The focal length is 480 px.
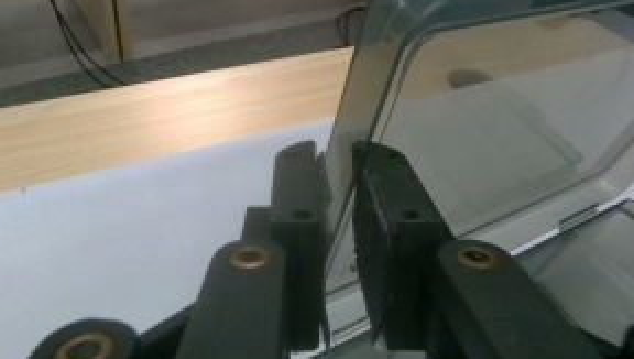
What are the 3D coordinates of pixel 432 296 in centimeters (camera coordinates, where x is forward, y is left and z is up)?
(7.7, -1.8, -1.8)

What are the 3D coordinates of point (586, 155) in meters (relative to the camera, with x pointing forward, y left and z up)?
(0.229, -0.125, 0.012)

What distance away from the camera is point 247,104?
13.94 inches

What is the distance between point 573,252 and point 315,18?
5.802 feet

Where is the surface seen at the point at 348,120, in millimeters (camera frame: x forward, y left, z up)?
(106, -7, 13)

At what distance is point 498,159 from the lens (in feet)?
0.61

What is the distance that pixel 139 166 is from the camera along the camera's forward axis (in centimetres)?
26.2

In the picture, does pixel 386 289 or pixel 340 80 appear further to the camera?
pixel 340 80

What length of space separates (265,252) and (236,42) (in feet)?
5.53

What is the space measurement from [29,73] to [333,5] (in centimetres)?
118.2

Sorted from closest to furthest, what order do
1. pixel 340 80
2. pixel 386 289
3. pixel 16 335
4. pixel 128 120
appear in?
pixel 386 289 → pixel 16 335 → pixel 128 120 → pixel 340 80

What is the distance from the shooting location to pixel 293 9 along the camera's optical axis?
74.51 inches

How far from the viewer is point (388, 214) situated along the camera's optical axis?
3.19 inches

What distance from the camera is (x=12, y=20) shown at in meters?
1.50

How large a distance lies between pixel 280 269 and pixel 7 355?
0.563 ft

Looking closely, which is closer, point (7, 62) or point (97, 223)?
point (97, 223)

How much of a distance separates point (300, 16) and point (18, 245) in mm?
1784

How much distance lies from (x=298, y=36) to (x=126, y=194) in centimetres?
161.4

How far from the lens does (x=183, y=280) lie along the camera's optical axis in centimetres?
22.0

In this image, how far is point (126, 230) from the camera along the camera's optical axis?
232 millimetres

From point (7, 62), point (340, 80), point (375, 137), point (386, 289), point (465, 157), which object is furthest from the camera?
point (7, 62)

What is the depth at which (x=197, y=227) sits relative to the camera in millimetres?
242

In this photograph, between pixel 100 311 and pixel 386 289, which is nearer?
pixel 386 289
